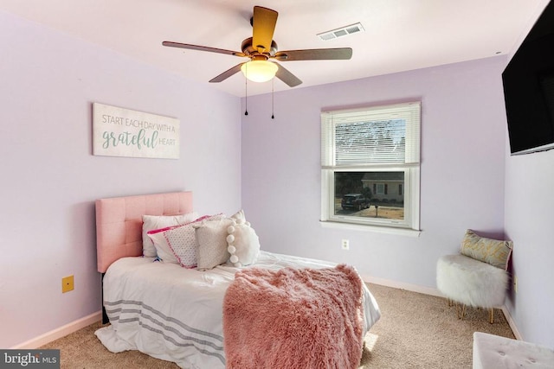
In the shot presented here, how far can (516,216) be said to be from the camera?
2469mm

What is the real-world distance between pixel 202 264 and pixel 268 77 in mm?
1531

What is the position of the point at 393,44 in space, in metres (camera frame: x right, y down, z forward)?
(1.02, -1.23, 2.59)

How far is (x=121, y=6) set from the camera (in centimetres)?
199

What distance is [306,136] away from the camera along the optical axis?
396cm

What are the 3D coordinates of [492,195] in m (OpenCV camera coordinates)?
(2.15, 0.11, 2.94)

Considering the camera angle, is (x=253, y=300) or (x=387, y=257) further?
(x=387, y=257)

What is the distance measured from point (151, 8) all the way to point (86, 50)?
0.94 metres

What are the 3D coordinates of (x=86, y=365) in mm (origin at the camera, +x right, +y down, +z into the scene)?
(-1323, 1254, 2045)

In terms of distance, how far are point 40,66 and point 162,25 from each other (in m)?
0.99

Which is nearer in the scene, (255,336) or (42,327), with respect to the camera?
(255,336)

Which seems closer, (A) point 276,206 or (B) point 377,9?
(B) point 377,9

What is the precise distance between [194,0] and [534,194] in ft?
8.60

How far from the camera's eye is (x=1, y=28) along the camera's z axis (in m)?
2.05

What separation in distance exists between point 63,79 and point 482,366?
11.0ft

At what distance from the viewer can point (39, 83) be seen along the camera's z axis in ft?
7.41

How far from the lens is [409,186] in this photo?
11.1ft

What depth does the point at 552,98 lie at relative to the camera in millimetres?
1272

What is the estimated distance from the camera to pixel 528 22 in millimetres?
2178

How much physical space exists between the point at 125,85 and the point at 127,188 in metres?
1.01

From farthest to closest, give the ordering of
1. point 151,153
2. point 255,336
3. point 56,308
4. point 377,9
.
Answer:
point 151,153
point 56,308
point 377,9
point 255,336

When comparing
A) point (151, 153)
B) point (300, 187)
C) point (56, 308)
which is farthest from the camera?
point (300, 187)

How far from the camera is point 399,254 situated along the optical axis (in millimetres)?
3406
